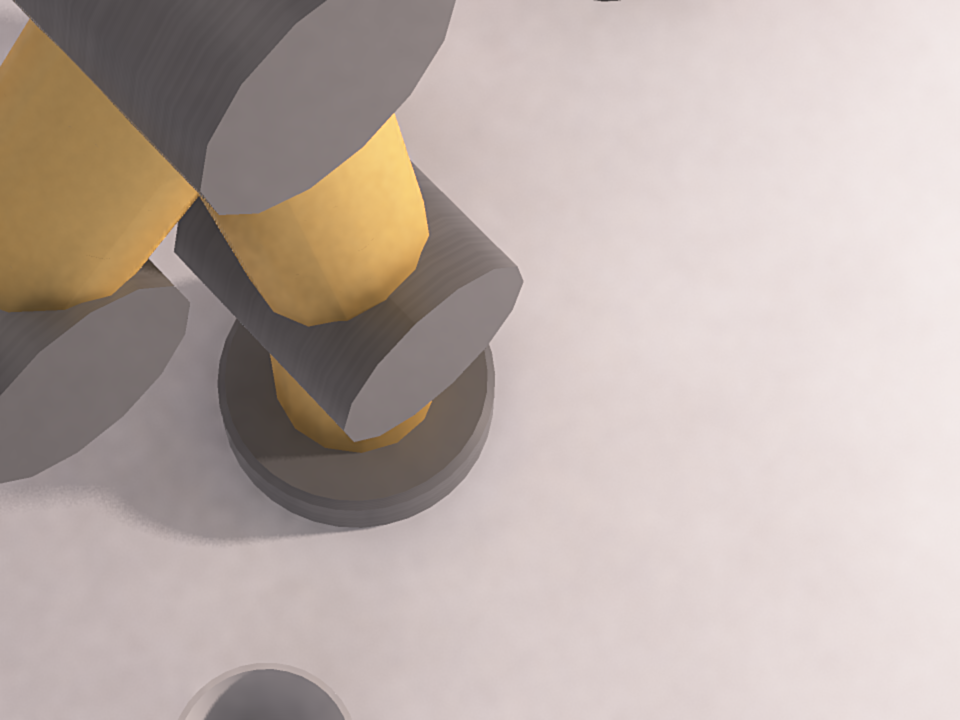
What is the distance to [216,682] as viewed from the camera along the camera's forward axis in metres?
1.004

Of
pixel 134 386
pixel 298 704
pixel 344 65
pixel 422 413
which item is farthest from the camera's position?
pixel 422 413

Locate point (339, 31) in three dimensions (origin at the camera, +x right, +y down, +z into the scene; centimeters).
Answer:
(-4.3, -10.0, 67.3)

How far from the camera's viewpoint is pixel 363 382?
0.943m

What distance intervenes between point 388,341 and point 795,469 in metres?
0.300

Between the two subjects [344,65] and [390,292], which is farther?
[390,292]

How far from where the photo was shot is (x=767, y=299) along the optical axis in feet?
3.884

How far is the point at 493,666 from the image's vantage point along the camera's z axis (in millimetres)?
1103

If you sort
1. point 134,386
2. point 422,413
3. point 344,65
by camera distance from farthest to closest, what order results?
point 422,413 → point 134,386 → point 344,65

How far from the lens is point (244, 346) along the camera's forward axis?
1128 millimetres

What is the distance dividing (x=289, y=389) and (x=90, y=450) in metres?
0.139

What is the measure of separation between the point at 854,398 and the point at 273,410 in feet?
1.003

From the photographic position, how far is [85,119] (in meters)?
0.727

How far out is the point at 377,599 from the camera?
43.89 inches

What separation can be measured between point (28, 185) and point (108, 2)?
111mm

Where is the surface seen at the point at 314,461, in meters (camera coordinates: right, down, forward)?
(-0.083, 0.051, 1.105)

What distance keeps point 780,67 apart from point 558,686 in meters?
0.378

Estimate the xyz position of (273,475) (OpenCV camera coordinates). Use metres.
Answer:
(-0.103, 0.058, 1.102)

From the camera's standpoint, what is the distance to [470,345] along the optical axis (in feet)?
3.326

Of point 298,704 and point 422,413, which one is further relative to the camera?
point 422,413

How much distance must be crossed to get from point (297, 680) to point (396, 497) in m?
0.125

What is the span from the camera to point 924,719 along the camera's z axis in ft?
3.604

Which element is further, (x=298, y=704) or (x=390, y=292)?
(x=298, y=704)
